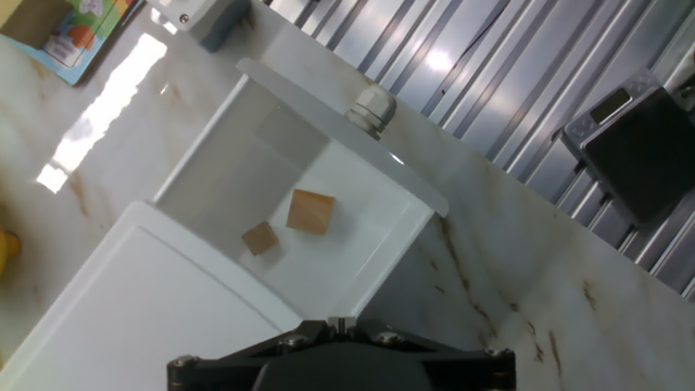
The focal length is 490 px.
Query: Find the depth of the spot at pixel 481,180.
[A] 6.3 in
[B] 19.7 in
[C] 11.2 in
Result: [B]
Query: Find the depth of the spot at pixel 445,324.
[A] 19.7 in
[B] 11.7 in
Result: [A]
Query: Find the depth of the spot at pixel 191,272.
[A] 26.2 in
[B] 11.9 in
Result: [B]
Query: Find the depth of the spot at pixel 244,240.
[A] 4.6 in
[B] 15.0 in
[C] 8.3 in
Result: [B]
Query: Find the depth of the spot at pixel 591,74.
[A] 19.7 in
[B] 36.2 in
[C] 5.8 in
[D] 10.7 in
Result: [A]
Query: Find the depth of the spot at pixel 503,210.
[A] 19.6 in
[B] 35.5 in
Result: [A]
